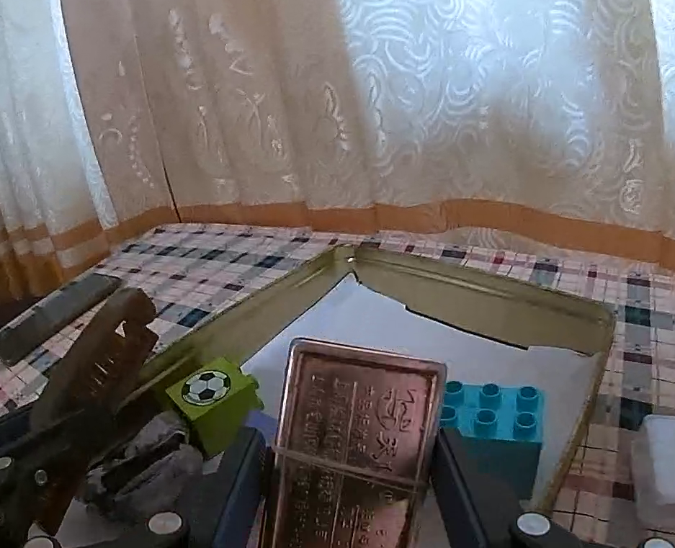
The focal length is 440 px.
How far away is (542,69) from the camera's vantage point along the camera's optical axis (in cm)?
31.3

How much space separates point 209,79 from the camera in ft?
1.538

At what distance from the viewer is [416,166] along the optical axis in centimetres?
41.2

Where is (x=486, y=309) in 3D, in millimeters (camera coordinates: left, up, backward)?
(-94, -21, -267)

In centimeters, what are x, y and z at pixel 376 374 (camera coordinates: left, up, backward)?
(-1.0, -2.6, -11.2)

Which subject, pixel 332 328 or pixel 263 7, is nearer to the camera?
pixel 332 328

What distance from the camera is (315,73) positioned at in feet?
1.297

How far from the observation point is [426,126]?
0.391m

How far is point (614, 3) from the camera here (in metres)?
0.233

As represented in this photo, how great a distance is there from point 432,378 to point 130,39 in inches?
23.04

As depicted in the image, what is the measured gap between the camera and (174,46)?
1.521 feet

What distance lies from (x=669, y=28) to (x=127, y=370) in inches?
16.38

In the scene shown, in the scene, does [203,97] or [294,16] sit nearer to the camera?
[294,16]

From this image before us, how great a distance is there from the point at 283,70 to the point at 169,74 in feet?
0.591

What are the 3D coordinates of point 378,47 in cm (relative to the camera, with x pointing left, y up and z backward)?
(-3.5, 19.9, -35.1)

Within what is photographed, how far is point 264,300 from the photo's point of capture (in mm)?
279

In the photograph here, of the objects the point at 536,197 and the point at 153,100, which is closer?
the point at 536,197

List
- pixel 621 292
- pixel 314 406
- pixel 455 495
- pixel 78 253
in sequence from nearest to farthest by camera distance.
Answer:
pixel 455 495, pixel 314 406, pixel 621 292, pixel 78 253

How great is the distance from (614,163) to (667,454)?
25.3cm

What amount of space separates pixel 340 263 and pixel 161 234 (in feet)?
1.224

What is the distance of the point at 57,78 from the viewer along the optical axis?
0.565 metres

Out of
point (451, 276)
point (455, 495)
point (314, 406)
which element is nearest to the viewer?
point (455, 495)

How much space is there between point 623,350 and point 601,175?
158mm
